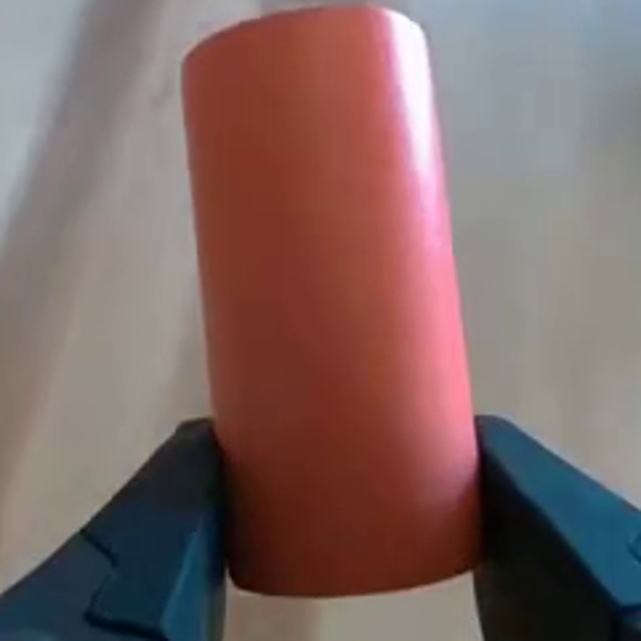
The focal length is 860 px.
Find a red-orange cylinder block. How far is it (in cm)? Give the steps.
Pixel: (312, 131)
Edge pixels: (298, 12), (362, 591)
Apparent span = sqrt((362 - 298)^2 + (591 - 12)^2) = 583 px
Actual span ≈ 6.1 cm
Distance from the camera = focal length * actual span / apparent span = 860 * 6.1 / 583 = 9.0 cm
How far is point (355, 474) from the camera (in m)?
0.087
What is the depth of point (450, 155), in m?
0.244
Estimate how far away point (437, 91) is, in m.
0.249
